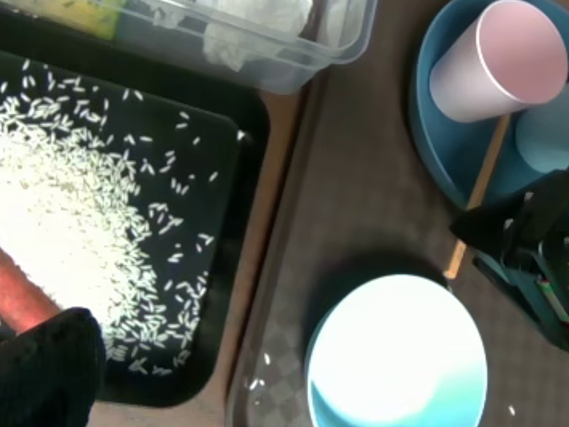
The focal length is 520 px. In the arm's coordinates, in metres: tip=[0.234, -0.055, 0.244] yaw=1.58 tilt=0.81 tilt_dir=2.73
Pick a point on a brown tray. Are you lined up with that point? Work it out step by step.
Brown tray: at (364, 217)
Spot straight below the gripper: (182, 301)
Gap right in the picture ~ 0.123 m
Gap up in the picture ~ 0.058 m
Picture right, in the arm's axes = (cos(yaw), sin(yaw)) = (cos(1.58), sin(1.58)) = (-0.009, 1.000)
Picture up, in the arm's axes = (-sin(yaw), cos(yaw)) = (-1.000, -0.009)
Move = gap right * picture right + gap up * picture up = 0.123 * (-0.009, 1.000) + 0.058 * (-1.000, -0.009) = (-0.059, 0.122) m
New position = tip + move = (0.234, -0.055) + (-0.059, 0.122) = (0.175, 0.067) m
Length of the move = sqrt((-0.059)**2 + 0.122**2) = 0.136 m
Lined up (within 0.02 m)? 0.136 >= 0.02, so no
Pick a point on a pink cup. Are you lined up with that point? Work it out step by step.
Pink cup: at (499, 73)
Spot straight below the gripper: (182, 301)
Gap right in the picture ~ 0.181 m
Gap up in the picture ~ 0.147 m
Picture right, in the arm's axes = (cos(yaw), sin(yaw)) = (cos(1.58), sin(1.58)) = (-0.009, 1.000)
Picture up, in the arm's axes = (-sin(yaw), cos(yaw)) = (-1.000, -0.009)
Move = gap right * picture right + gap up * picture up = 0.181 * (-0.009, 1.000) + 0.147 * (-1.000, -0.009) = (-0.149, 0.180) m
New position = tip + move = (0.234, -0.055) + (-0.149, 0.180) = (0.085, 0.125) m
Length of the move = sqrt((-0.149)**2 + 0.180**2) = 0.234 m
Lined up (within 0.02 m)? 0.234 >= 0.02, so no
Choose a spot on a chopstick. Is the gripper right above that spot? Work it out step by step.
Chopstick: at (481, 182)
Spot straight below the gripper: (182, 301)
Gap right in the picture ~ 0.191 m
Gap up in the picture ~ 0.081 m
Picture right, in the arm's axes = (cos(yaw), sin(yaw)) = (cos(1.58), sin(1.58)) = (-0.009, 1.000)
Picture up, in the arm's axes = (-sin(yaw), cos(yaw)) = (-1.000, -0.009)
Move = gap right * picture right + gap up * picture up = 0.191 * (-0.009, 1.000) + 0.081 * (-1.000, -0.009) = (-0.083, 0.190) m
New position = tip + move = (0.234, -0.055) + (-0.083, 0.190) = (0.151, 0.135) m
Length of the move = sqrt((-0.083)**2 + 0.190**2) = 0.207 m
Lined up (within 0.02 m)? 0.207 >= 0.02, so no
